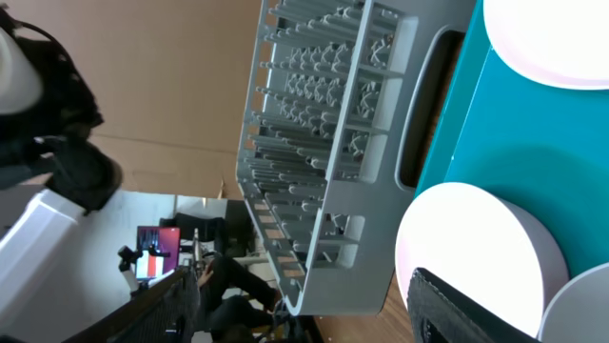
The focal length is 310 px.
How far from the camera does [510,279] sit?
21.4 centimetres

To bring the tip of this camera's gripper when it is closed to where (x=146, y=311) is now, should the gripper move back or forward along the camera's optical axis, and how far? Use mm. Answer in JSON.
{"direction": "back", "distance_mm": 29}

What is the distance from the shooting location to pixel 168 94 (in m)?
0.787

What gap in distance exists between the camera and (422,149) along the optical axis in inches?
12.16

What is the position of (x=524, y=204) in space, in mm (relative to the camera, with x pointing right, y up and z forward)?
(160, -24, 219)

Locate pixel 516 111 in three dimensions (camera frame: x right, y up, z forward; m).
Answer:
(0.162, 0.044, 0.231)

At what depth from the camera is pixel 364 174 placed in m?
0.304

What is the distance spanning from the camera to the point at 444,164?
0.286 meters

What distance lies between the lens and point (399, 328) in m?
0.332

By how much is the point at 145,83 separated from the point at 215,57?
0.607 feet

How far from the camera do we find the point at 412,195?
1.050 ft

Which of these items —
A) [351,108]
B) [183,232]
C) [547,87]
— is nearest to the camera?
[547,87]

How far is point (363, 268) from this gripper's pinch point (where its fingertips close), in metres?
0.257

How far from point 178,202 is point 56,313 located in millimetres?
1770

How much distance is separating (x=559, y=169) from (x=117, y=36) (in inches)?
33.37

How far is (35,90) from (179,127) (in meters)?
0.530

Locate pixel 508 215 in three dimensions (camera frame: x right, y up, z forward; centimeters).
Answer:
(12.4, -2.7, 18.3)

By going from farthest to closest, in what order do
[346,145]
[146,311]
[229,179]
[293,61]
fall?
[229,179] → [293,61] → [346,145] → [146,311]

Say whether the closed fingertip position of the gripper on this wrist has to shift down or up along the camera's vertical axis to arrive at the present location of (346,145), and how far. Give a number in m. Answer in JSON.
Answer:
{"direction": "up", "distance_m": 0.059}

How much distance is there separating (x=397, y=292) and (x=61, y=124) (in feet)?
1.314

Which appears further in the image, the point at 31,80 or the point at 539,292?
the point at 31,80

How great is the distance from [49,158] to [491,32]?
45.7 cm

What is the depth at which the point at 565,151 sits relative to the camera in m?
0.198

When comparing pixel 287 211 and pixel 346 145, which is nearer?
pixel 346 145

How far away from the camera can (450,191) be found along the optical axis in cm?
23.0

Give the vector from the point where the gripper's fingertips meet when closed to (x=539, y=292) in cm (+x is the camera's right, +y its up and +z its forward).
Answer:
(12.8, -3.1, 7.0)

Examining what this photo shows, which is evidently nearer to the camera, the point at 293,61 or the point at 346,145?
the point at 346,145
